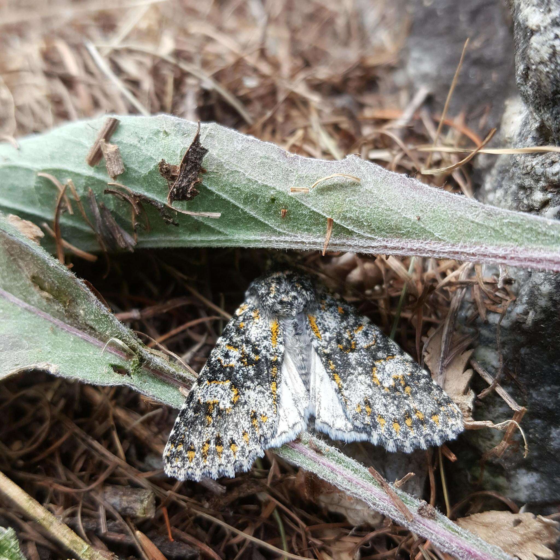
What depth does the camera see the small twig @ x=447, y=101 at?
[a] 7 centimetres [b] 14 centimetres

a

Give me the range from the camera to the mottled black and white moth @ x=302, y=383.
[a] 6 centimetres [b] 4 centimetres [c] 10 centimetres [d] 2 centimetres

a

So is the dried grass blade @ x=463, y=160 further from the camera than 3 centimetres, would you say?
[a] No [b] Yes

b

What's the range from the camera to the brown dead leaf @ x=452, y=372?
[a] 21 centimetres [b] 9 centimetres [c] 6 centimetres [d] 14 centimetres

c

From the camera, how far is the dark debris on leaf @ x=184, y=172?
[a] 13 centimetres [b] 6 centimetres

b

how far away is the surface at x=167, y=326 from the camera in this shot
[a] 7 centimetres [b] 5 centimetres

a

